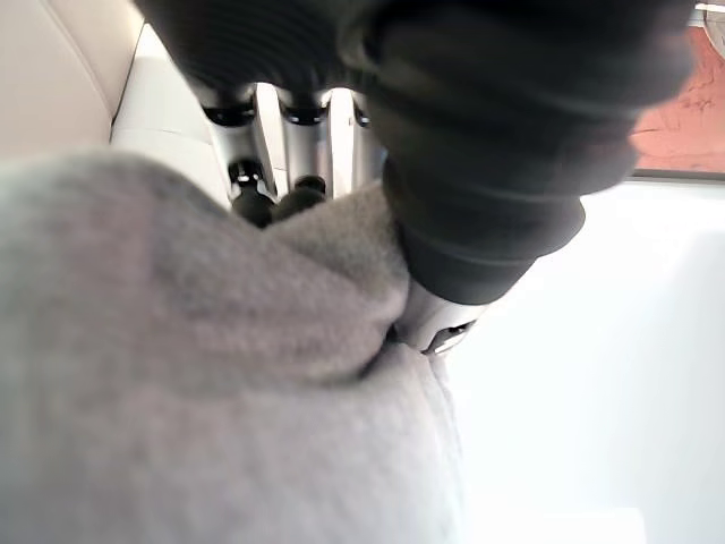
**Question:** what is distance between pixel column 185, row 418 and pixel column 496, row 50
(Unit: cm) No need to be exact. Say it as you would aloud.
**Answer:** Seven centimetres.

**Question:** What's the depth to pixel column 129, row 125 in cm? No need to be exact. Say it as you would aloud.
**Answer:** Forty-four centimetres.

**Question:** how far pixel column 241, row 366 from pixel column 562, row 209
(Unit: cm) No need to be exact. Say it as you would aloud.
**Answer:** Seven centimetres.

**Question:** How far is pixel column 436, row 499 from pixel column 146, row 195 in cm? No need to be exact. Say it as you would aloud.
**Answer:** Nine centimetres.

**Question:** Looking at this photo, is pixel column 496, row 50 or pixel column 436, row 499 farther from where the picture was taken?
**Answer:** Pixel column 436, row 499.

